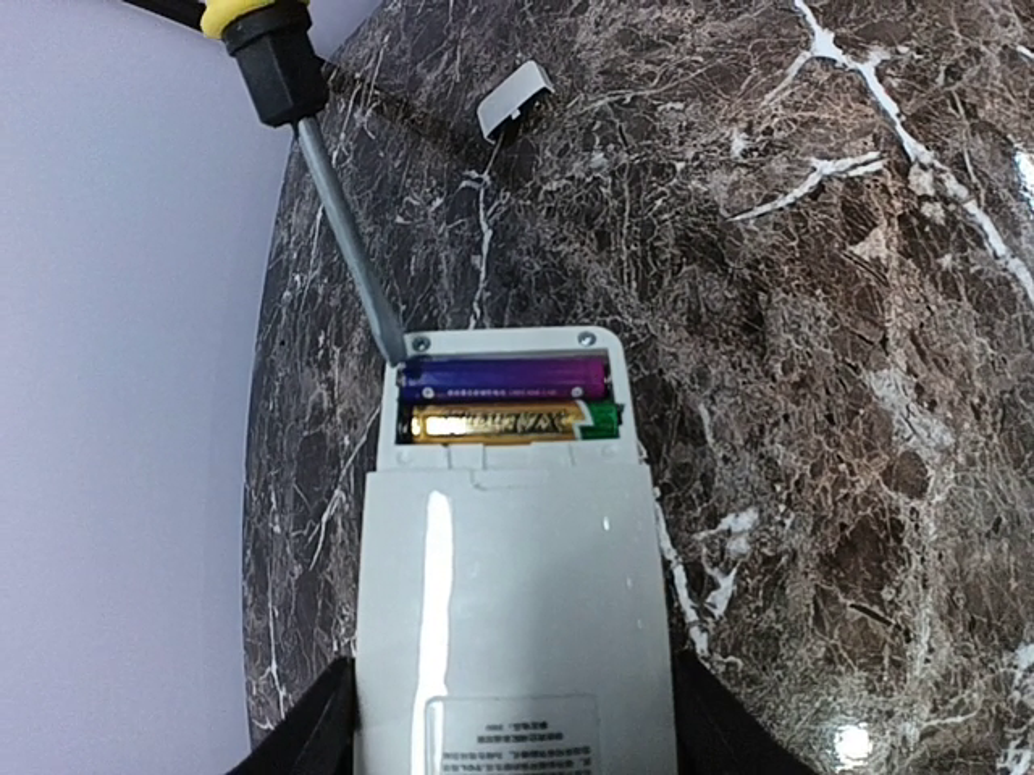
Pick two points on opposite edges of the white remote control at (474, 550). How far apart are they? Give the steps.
Real span: about 5.4 cm
Opposite edges: (361, 550), (659, 550)
Span in the image = 659 - 361 = 298 px
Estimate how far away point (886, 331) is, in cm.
16.4
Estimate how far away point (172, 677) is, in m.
0.462
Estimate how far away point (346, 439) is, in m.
0.400
